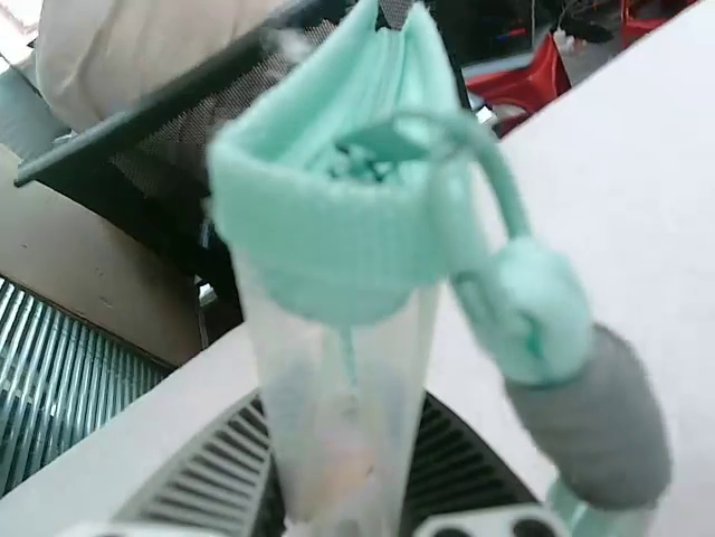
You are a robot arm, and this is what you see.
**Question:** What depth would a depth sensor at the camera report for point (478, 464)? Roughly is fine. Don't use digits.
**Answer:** One hundred twenty-two millimetres

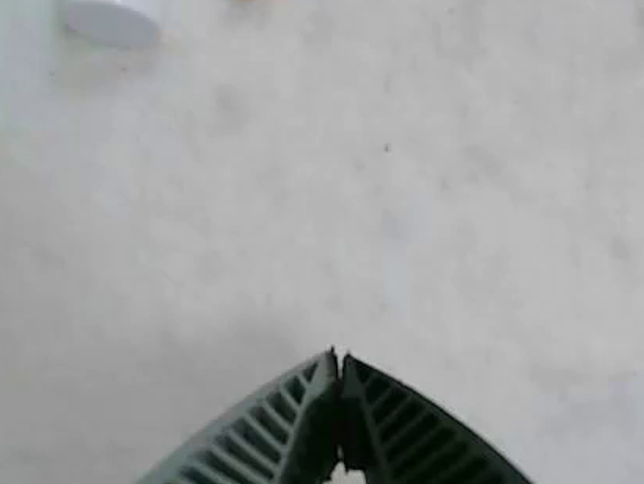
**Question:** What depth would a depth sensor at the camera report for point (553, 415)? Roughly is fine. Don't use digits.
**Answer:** One hundred thirty-eight millimetres

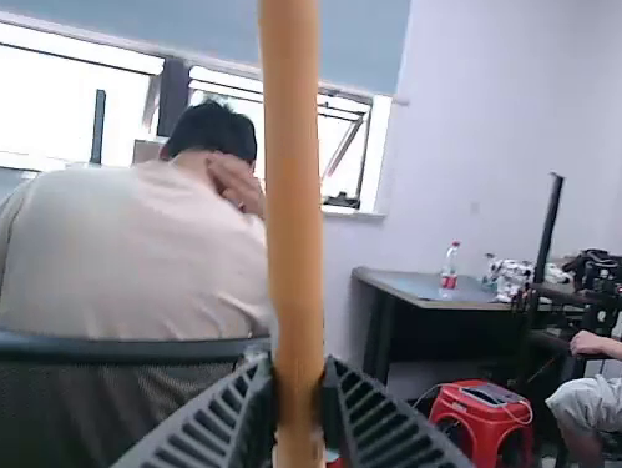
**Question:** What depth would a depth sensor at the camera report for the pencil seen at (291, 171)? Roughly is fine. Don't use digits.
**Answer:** One hundred ten millimetres

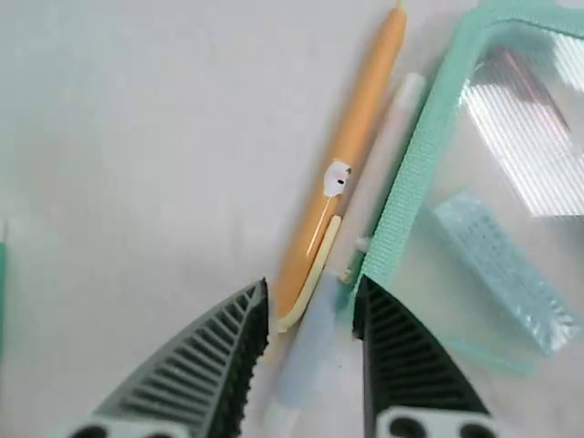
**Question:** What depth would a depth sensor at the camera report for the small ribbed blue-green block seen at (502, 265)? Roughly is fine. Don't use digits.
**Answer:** One hundred fifty-six millimetres

